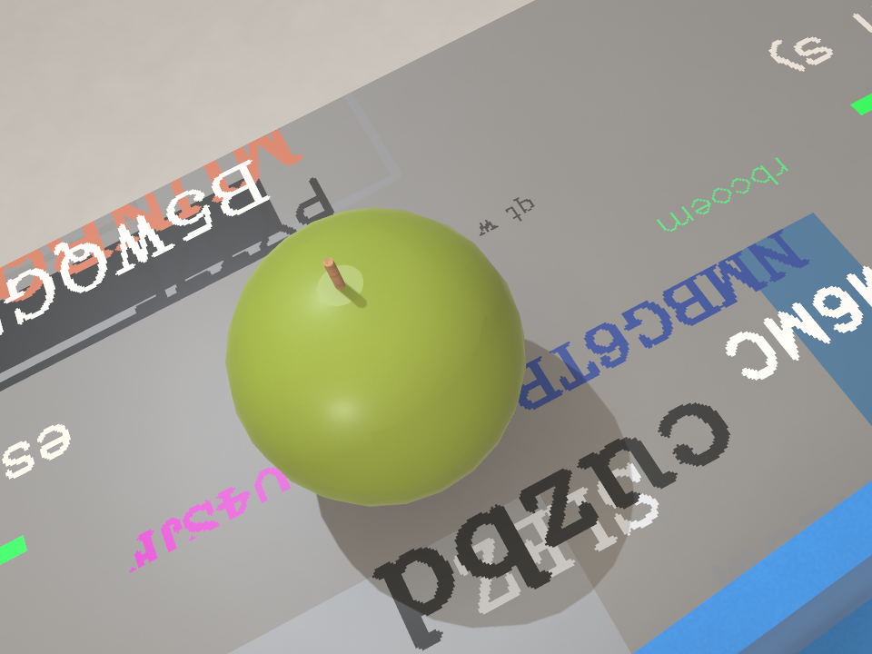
Question: I need to know: is the surface at (238, 638) nearer the camera than the surface at (695, 63) is? Write 1 for yes and 0 for no.
Answer: 1

Question: What's the z-distance of the surface at (442, 505) from the camera (mm)? Just the number.
Answer: 281

Question: please estimate depth for the surface at (418, 397)
Measure in mm. Just the number.
Answer: 230

Question: What's the distance to the surface at (278, 269) from the camera position (mm)? Just the number.
Answer: 246

Question: How far apart are the surface at (860, 622) and the surface at (695, 63) in real space, point to point (mm)? Just the number.
Answer: 192

Question: What's the distance from my viewpoint to the surface at (375, 334) (mm)? Just the number.
Answer: 229

Question: For this image, determine the depth of the surface at (860, 622). Measure in mm. Just the number.
Answer: 243

